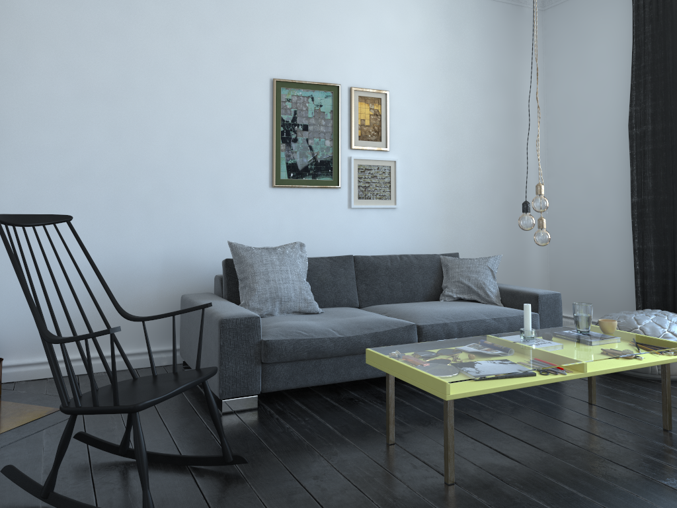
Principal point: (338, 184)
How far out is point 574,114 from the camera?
524cm

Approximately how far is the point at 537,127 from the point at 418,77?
4.51ft

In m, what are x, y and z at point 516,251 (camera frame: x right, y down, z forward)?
(1.63, 0.61, 5.32)

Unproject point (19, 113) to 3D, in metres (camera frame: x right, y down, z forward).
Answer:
(-1.98, -0.44, 3.61)

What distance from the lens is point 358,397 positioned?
3.21 metres

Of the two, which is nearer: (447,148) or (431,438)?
(431,438)

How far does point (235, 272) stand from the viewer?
12.4 ft

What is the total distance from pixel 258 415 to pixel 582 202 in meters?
3.53

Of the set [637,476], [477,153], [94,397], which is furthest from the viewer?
[477,153]

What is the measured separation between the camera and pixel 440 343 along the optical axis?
10529 mm

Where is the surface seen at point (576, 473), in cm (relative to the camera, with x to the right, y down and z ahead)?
(92, 112, 226)

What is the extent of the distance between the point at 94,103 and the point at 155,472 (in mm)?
2427

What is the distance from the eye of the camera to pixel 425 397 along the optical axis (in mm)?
3204

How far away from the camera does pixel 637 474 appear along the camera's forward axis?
7.38ft

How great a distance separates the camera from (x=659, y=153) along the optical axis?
4347 mm

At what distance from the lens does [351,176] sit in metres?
4.58

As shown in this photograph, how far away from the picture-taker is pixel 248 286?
11.6 feet

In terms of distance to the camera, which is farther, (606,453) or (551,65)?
(551,65)

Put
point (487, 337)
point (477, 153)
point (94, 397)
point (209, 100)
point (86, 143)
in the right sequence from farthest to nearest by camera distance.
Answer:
point (487, 337), point (477, 153), point (209, 100), point (86, 143), point (94, 397)

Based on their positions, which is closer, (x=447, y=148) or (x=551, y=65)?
(x=447, y=148)

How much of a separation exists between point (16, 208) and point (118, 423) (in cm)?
157

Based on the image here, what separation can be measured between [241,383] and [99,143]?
73.6 inches

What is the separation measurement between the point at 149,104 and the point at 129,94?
14 cm
